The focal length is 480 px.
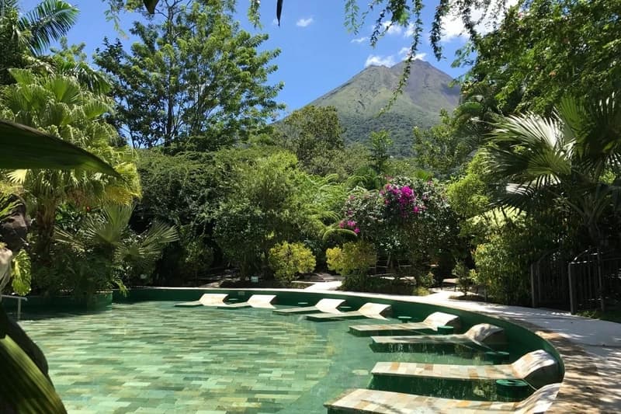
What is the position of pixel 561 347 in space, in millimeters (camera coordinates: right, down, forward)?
(2751, 1539, 5234)

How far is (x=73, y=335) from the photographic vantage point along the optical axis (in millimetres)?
8711

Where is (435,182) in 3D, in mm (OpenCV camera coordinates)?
(3824, -762, 14664)

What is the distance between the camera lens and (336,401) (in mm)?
4496

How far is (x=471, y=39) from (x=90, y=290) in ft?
35.7

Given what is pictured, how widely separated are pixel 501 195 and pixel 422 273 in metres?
5.73

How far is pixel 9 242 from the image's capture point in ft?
21.6

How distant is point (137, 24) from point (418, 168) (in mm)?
20966

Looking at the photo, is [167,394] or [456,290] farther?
[456,290]

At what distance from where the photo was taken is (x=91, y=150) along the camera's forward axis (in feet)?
35.6

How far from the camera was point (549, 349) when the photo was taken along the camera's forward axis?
5625 millimetres

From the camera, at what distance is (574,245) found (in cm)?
970

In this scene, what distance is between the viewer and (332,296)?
13031 millimetres

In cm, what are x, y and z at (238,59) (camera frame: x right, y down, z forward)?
(-394, -809, 2622)

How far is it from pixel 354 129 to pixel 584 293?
5882cm

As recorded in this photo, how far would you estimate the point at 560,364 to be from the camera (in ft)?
16.1

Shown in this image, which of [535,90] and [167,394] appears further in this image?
[535,90]

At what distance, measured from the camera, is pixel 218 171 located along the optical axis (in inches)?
738

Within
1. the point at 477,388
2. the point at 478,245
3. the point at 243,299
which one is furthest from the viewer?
the point at 243,299

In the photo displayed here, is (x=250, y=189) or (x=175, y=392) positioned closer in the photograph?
(x=175, y=392)

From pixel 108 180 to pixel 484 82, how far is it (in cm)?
809

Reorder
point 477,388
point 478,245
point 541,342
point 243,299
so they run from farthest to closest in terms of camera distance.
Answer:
point 243,299, point 478,245, point 541,342, point 477,388

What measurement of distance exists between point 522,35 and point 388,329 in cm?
534
